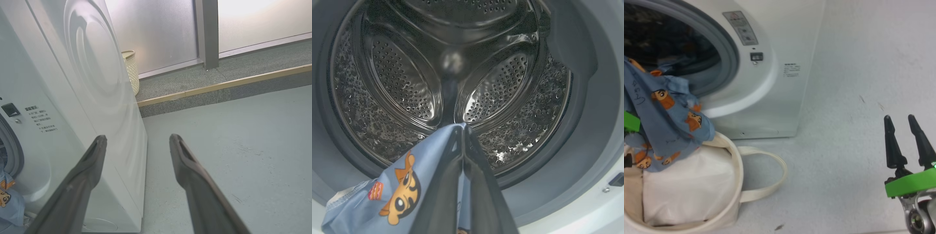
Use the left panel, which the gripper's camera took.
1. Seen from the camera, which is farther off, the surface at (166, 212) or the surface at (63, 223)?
the surface at (166, 212)
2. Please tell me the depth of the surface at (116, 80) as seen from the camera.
around 19.9 inches
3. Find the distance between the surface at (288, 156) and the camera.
around 25.8 inches
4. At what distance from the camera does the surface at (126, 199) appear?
around 16.9 inches
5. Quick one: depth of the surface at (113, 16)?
around 39.9 inches
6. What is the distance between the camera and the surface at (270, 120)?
around 32.6 inches
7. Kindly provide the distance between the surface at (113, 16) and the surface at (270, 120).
around 42.9 inches
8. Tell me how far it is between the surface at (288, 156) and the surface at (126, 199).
around 25.0 inches
